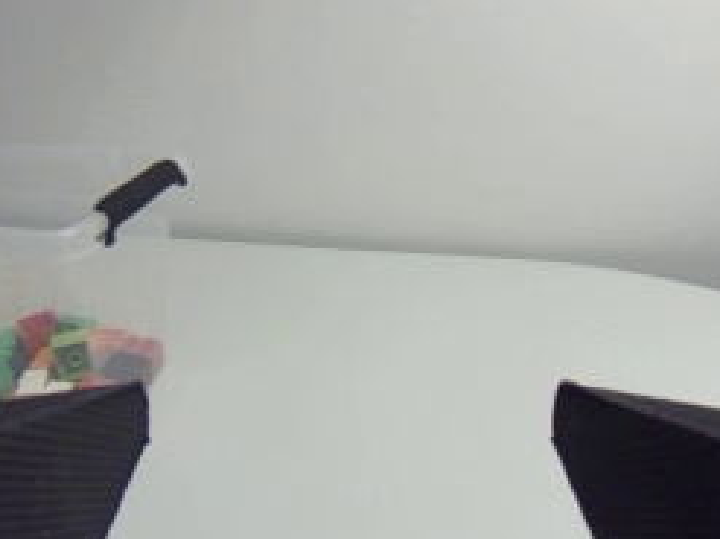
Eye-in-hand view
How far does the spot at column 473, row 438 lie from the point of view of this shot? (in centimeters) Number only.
47.2

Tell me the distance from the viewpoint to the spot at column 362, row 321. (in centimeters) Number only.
62.5

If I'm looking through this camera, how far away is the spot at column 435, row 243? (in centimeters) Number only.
79.0

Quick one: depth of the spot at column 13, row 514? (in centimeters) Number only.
6.4

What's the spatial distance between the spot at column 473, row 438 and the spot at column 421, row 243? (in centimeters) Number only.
35.6

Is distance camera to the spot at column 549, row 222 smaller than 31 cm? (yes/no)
No.

